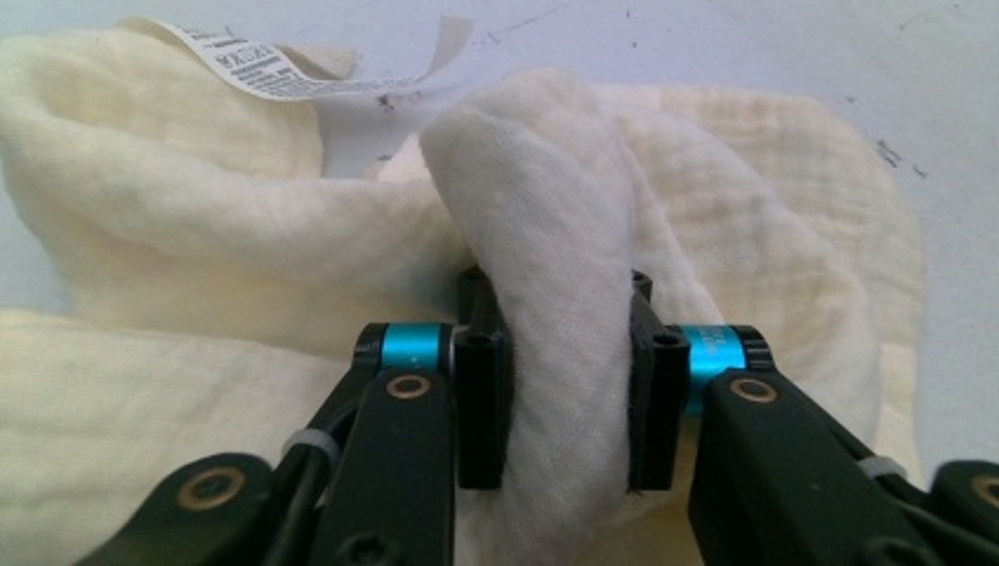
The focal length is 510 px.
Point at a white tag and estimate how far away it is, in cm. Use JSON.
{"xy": [250, 64], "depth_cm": 13.2}
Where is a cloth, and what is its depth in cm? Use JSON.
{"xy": [234, 258], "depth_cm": 10.0}
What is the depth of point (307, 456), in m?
0.065
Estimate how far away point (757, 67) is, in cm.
16.1
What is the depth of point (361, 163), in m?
0.132
